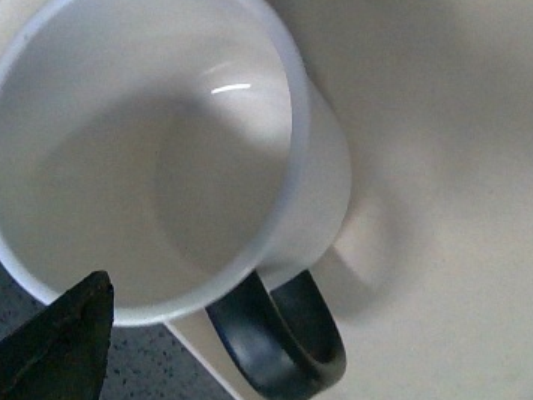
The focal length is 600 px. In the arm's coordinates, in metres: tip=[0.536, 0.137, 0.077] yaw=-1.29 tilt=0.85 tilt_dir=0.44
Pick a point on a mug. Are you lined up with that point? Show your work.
Mug: pixel (159, 147)
Spot straight below the gripper: (391, 322)
Error right in the image: about -0.089 m
Error up in the image: about 0.066 m
Image right, in the arm's axes = (cos(yaw), sin(yaw)) = (cos(-1.29), sin(-1.29)) = (0.277, -0.961)
Image up, in the arm's axes = (-sin(yaw), cos(yaw)) = (0.961, 0.277)
Move = error right * image right + error up * image up = -0.089 * (0.277, -0.961) + 0.066 * (0.961, 0.277) = (0.039, 0.104) m
Target = tip + move = (0.536, 0.137) + (0.039, 0.104) = (0.575, 0.241) m
Length of the move = sqrt(0.039^2 + 0.104^2) = 0.111 m
Lined up (within 0.02 m)? 0.111 >= 0.02, so no
